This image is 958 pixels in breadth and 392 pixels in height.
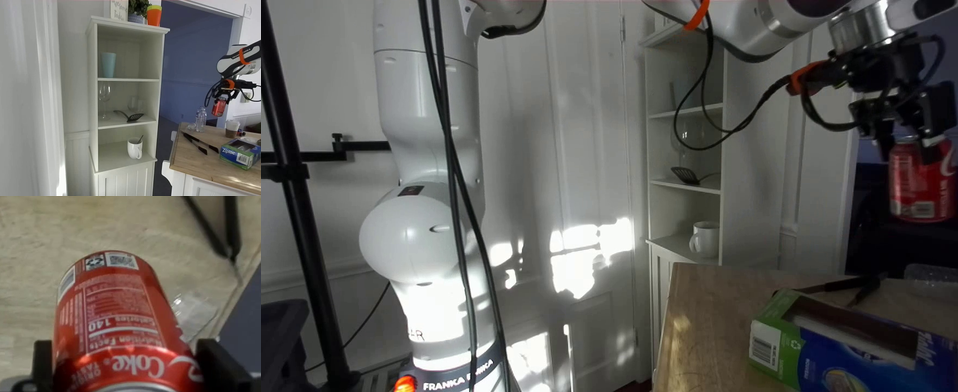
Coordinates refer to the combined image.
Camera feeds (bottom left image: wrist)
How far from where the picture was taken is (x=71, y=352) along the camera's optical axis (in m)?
0.149

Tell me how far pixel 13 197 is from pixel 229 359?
0.333 metres

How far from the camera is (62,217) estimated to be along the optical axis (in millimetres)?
437

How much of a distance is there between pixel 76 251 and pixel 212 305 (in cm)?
20.5

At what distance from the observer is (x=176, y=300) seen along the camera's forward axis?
539 mm

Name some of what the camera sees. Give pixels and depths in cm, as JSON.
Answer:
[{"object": "can", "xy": [116, 309], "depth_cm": 16.2}]

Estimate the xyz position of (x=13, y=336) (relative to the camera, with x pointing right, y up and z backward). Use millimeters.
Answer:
(-164, -59, -532)

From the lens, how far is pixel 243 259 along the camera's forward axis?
513 millimetres

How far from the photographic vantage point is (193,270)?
51.3cm

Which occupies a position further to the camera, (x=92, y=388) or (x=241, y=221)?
(x=241, y=221)

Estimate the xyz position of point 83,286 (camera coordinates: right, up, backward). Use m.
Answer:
(-0.022, 0.004, -0.187)

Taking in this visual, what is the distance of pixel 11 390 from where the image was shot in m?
0.115

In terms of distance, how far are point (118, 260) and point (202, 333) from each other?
40.1 centimetres

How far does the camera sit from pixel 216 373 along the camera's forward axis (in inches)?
5.90

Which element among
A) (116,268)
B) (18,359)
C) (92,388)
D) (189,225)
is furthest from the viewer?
(18,359)

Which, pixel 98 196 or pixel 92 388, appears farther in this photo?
pixel 98 196

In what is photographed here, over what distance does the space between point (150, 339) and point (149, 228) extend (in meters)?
0.332

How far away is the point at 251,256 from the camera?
1.677 feet
